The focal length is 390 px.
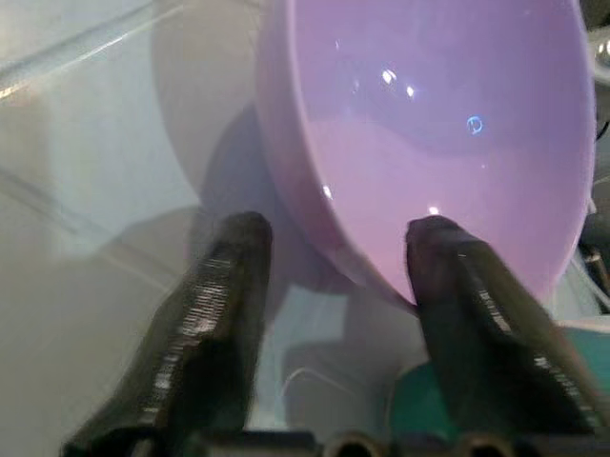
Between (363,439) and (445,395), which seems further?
(445,395)

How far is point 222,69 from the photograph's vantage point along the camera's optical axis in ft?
0.437

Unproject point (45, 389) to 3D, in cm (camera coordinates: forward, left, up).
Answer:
(7.7, 5.1, -3.3)

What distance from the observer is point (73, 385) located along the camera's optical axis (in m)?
0.079

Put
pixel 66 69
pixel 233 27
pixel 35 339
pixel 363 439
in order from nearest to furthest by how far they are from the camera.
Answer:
pixel 363 439 → pixel 35 339 → pixel 66 69 → pixel 233 27

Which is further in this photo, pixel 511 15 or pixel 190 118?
pixel 511 15

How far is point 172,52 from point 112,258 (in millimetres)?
70

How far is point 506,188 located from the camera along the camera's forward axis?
0.525 feet

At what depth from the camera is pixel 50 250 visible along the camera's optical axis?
0.279 ft

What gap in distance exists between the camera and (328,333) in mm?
131

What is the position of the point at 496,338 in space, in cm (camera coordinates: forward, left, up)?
(6.3, -3.1, -1.9)

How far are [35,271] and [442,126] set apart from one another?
0.509 feet

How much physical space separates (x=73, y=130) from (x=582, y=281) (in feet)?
1.316

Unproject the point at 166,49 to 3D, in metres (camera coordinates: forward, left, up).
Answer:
(0.121, 0.043, 0.055)

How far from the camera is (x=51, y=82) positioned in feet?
0.316

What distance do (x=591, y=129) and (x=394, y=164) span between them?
0.246ft

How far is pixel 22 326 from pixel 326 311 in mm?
85

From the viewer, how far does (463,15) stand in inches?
6.08

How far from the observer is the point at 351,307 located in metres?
0.141

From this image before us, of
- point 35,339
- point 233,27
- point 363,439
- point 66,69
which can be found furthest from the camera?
point 233,27

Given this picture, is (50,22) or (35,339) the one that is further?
(50,22)

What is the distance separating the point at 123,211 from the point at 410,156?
11.5cm

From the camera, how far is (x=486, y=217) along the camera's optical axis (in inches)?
6.30
